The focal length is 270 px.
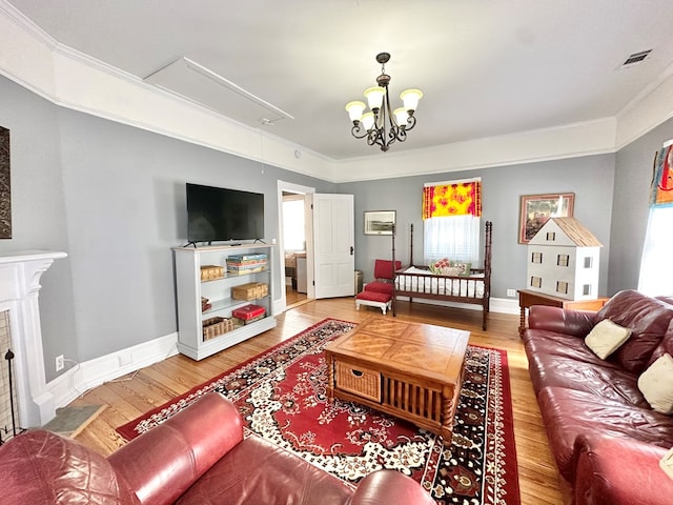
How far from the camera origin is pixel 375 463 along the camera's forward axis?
1628 mm

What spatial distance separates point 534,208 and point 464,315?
1.98 m

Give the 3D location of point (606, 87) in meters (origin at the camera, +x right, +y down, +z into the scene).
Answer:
(2.87, -1.75, 2.89)

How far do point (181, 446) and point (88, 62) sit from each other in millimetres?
3135

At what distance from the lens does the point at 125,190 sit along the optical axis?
2652 mm

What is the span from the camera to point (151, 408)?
216 centimetres

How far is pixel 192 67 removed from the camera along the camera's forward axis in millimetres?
2496

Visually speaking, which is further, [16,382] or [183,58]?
[183,58]

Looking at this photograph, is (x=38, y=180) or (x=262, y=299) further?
(x=262, y=299)

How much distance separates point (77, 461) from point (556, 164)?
550cm

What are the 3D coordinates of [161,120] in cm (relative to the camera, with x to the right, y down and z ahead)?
(-189, -142, 292)

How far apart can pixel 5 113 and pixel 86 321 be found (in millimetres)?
1670

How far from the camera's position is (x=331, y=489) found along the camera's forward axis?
101 cm

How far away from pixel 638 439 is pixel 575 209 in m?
3.77

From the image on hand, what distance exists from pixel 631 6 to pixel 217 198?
3818 millimetres

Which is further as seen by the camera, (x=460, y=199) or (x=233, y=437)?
(x=460, y=199)

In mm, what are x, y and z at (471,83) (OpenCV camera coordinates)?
(1382, -1727, 2775)

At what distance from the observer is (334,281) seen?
5555 mm

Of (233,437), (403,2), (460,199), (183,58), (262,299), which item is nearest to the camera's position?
(233,437)

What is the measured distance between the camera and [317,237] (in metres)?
5.32

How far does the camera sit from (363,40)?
2.14 meters

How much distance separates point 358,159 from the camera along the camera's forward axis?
5.62 m

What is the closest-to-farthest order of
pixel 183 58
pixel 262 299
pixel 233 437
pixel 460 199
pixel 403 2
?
1. pixel 233 437
2. pixel 403 2
3. pixel 183 58
4. pixel 262 299
5. pixel 460 199
